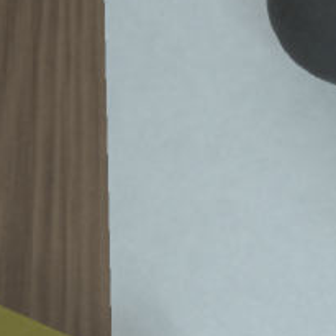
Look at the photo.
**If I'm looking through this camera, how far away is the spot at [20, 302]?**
It's about 24.6 cm away.

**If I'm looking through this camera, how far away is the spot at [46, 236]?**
It's about 25.4 cm away.

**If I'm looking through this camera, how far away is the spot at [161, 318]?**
It's about 23.6 cm away.

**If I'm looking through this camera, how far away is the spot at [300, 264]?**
It's about 23.5 cm away.

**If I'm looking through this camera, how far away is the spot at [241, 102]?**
It's about 26.4 cm away.

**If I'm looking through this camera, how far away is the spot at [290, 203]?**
It's about 24.4 cm away.

